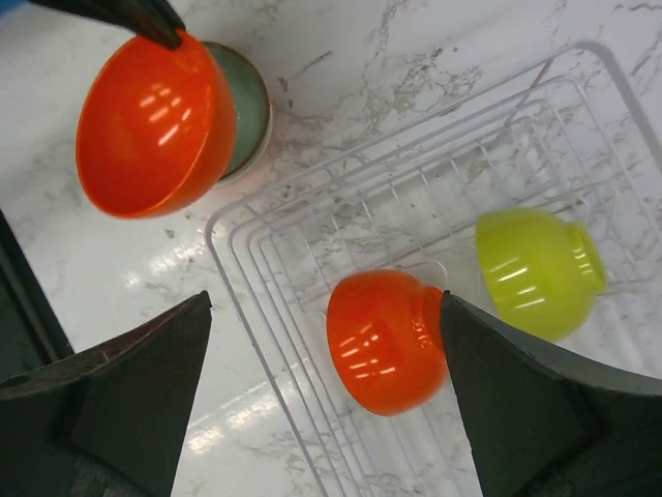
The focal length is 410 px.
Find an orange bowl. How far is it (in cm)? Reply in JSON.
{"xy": [155, 139], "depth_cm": 26.1}
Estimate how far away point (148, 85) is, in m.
0.25
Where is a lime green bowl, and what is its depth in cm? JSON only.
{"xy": [541, 264], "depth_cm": 27.2}
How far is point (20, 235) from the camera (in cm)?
40.1
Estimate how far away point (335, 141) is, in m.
0.39
